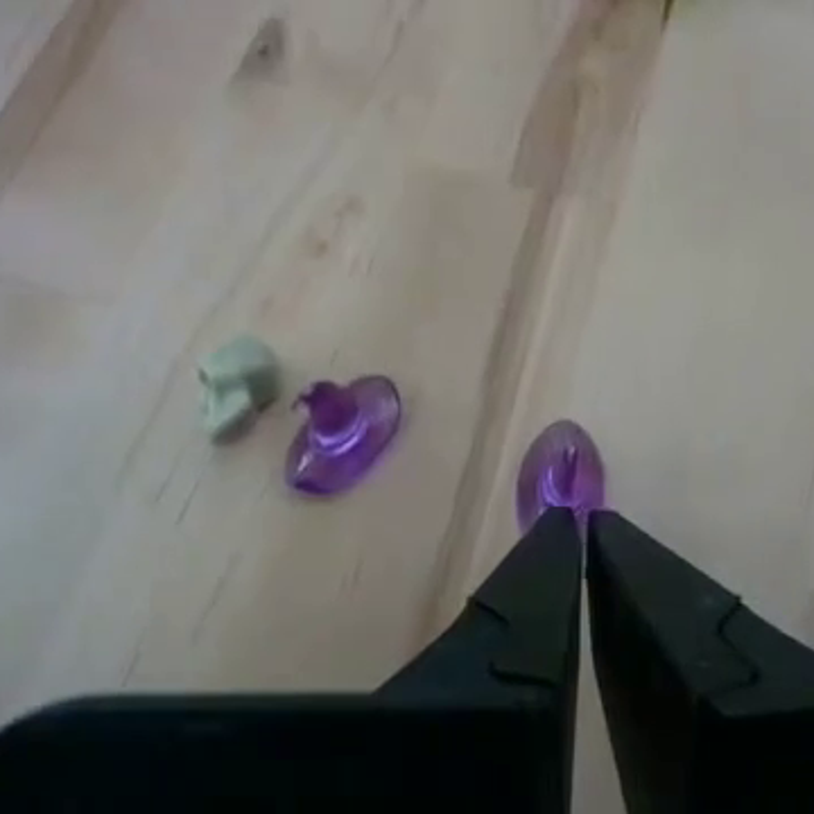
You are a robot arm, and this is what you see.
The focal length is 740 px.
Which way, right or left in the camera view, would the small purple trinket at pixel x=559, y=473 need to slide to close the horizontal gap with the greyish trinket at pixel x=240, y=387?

left

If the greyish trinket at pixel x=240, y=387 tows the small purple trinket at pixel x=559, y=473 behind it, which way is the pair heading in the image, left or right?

left

